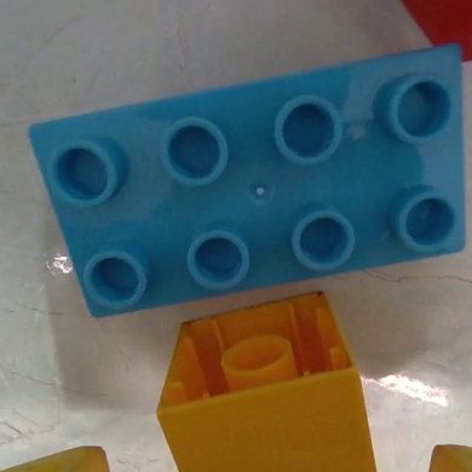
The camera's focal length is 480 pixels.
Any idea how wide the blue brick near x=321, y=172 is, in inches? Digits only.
1.2
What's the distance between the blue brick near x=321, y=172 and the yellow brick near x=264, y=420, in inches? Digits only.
1.5
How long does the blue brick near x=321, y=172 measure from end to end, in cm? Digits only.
6.2
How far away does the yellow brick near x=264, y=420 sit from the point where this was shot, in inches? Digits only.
2.9
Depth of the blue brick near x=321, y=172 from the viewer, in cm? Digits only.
7.0
